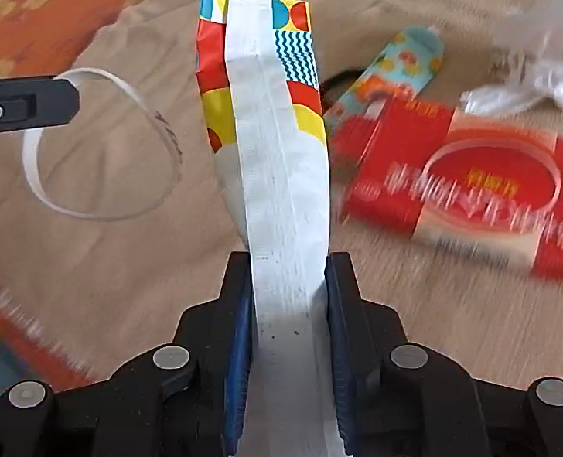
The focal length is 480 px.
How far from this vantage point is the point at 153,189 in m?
0.28

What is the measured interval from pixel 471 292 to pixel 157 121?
22.3cm

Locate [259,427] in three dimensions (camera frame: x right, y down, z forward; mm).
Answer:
(-5, 45, 100)

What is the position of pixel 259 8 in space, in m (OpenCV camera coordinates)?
(-0.007, -0.069, 0.139)

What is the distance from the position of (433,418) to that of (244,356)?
4.1 centimetres

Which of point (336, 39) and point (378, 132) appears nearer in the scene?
point (378, 132)

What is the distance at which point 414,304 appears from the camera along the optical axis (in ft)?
0.71

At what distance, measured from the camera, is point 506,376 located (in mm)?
189

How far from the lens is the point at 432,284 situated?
0.22m

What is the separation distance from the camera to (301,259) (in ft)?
0.38

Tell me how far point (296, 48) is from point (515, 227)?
0.14m

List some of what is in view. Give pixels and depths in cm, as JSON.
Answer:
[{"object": "red box", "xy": [485, 194], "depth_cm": 21.4}, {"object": "teal patterned tube", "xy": [395, 71], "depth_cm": 28.1}]

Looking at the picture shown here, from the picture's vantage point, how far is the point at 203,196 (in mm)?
270

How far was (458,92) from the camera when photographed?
0.906ft

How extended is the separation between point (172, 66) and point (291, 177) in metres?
0.26

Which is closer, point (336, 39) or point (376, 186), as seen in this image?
point (376, 186)

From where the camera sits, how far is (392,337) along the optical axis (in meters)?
0.09

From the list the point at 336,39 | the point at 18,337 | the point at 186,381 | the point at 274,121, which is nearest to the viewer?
the point at 186,381
